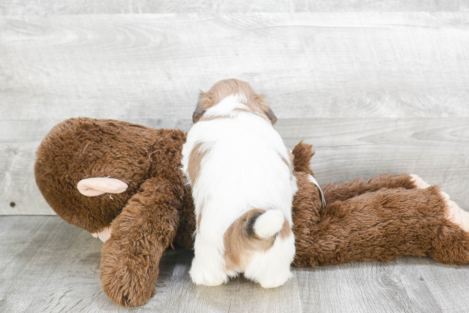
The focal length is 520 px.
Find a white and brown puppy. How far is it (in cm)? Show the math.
Pixel: (239, 188)
Edge pixels: (229, 80), (248, 277)
Size in pixels = √((248 − 229)² + (277 − 80)²) = 198 px
True size ≈ 23.0 cm
Distance = focal length × true size / size in pixels = 520 × 23.0 / 198 = 60.4 cm
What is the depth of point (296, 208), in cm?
67.8
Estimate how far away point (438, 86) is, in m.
0.80
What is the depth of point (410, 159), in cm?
82.4
